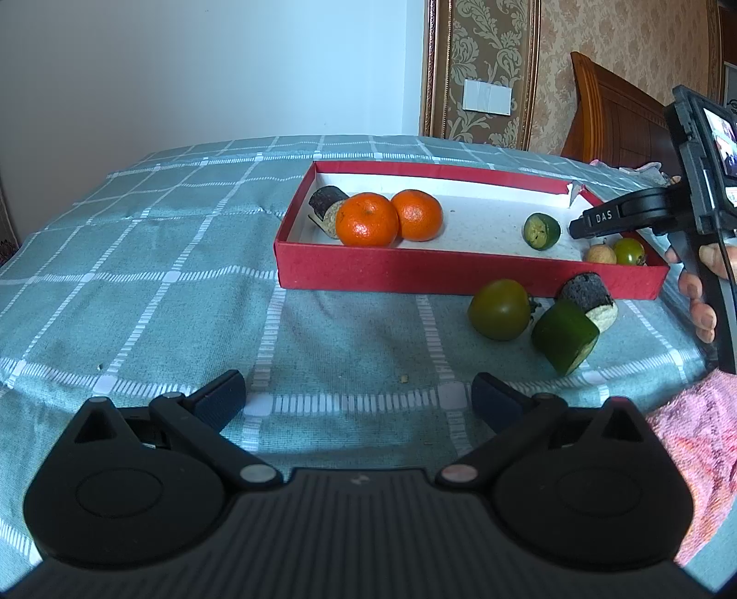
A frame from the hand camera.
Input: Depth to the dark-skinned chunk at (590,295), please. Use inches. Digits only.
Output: 7
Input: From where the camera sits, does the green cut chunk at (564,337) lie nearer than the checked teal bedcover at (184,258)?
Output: Yes
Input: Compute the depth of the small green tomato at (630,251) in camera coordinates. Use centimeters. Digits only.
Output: 22
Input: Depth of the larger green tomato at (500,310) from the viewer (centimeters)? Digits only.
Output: 17
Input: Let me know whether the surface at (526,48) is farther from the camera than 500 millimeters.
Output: Yes
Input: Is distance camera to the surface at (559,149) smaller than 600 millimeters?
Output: No
